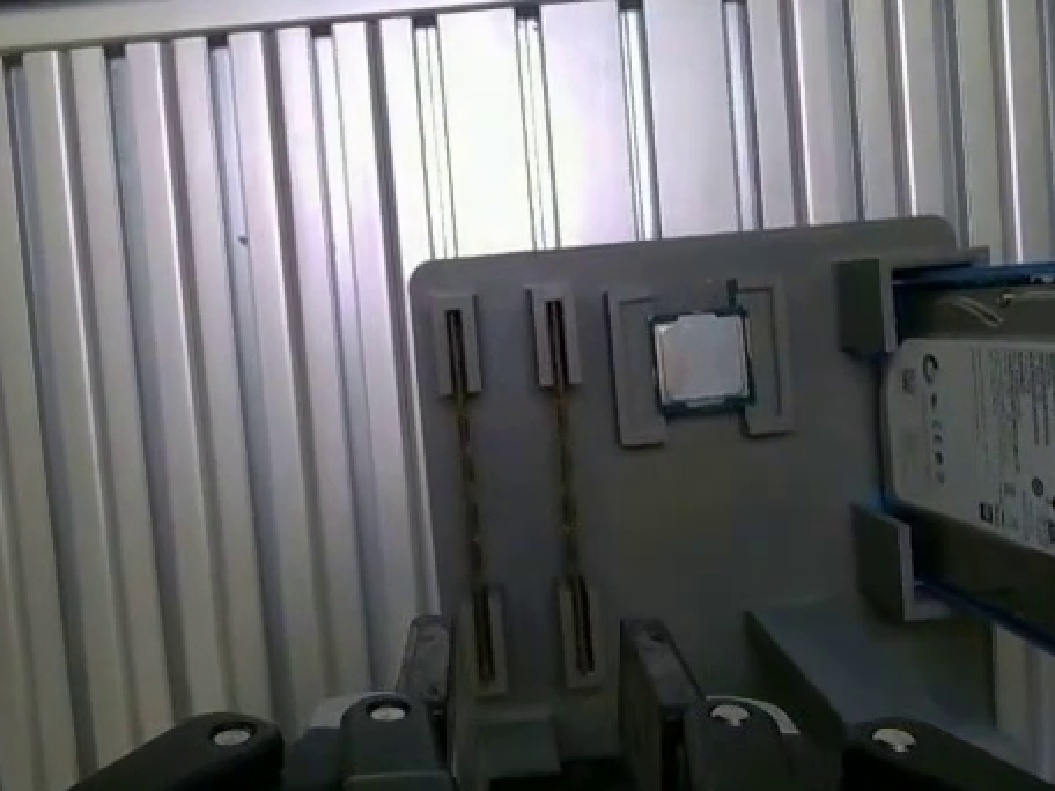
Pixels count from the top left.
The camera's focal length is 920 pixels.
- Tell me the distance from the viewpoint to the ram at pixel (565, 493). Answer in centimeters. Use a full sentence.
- The z-distance from the camera to the ram at pixel (565, 493) is 34.3 centimeters.
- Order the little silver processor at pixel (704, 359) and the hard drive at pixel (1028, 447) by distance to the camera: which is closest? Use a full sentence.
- Looking at the little silver processor at pixel (704, 359) and the hard drive at pixel (1028, 447), what sits nearer the lens is the hard drive.
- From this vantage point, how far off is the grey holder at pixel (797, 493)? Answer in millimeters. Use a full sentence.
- The estimated depth of the grey holder at pixel (797, 493) from the camera is 345 millimeters.
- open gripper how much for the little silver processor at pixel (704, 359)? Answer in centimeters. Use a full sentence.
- The span of the little silver processor at pixel (704, 359) from edge to edge is 3.5 centimeters.
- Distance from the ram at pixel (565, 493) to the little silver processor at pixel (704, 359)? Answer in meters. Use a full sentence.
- The real-world distance between the little silver processor at pixel (704, 359) and the ram at pixel (565, 493) is approximately 0.071 meters.
